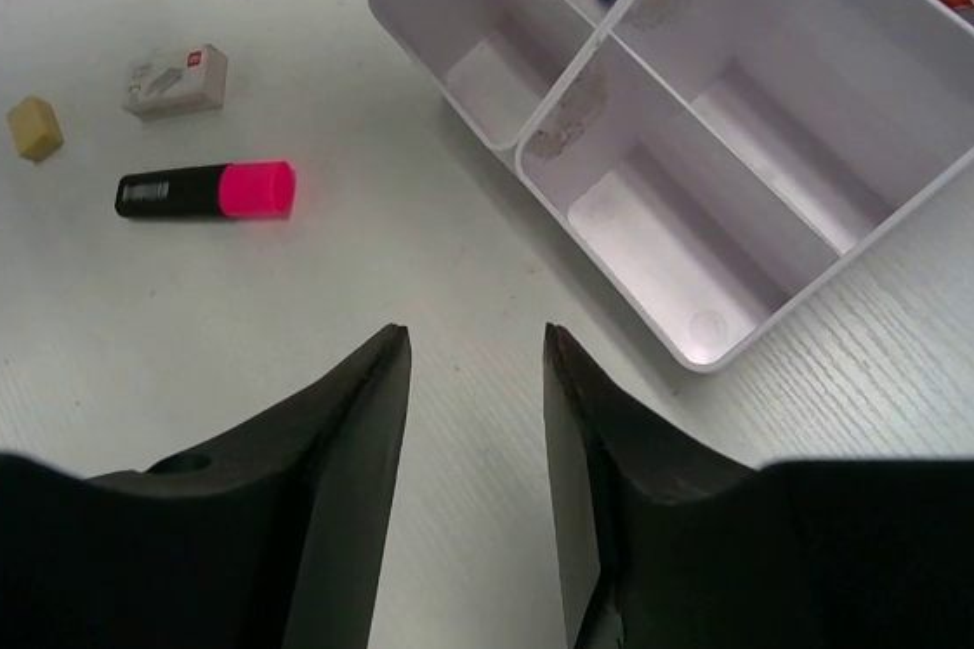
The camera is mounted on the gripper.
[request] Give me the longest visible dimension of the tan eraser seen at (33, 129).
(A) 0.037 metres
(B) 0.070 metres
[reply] A
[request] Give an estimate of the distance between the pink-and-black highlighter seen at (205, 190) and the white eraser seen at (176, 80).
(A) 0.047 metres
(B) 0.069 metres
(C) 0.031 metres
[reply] B
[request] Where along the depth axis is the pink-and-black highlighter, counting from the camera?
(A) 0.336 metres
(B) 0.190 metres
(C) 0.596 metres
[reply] A
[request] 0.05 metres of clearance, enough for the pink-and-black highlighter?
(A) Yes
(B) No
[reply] A
